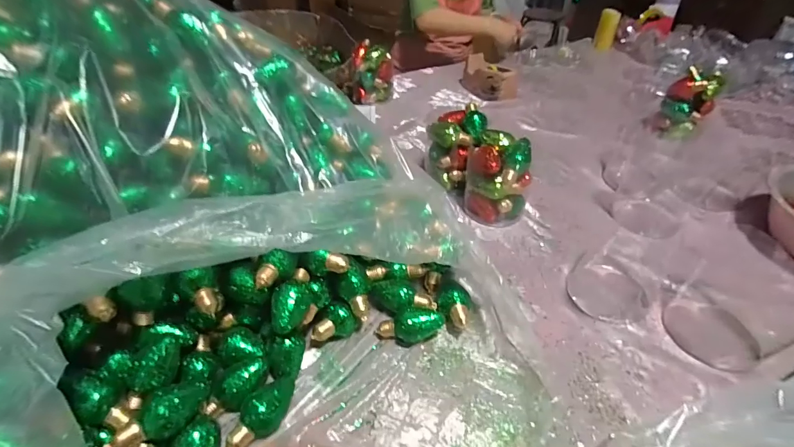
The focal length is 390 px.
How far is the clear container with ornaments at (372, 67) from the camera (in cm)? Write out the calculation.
Edge pixels: (367, 39), (368, 104)
Physical size ≈ 20.0 cm
Apparent size = sqrt((368 - 367)^2 + (104 - 39)^2) = 65 px
Depth = focal length * physical size / apparent size = 390 * 20.0 / 65 = 120.0 cm
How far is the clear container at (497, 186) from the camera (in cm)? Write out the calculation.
Edge pixels: (497, 145), (497, 224)
Physical size ≈ 15.8 cm
Apparent size = 224 - 145 = 79 px
Depth = focal length * physical size / apparent size = 390 * 15.8 / 79 = 78.0 cm
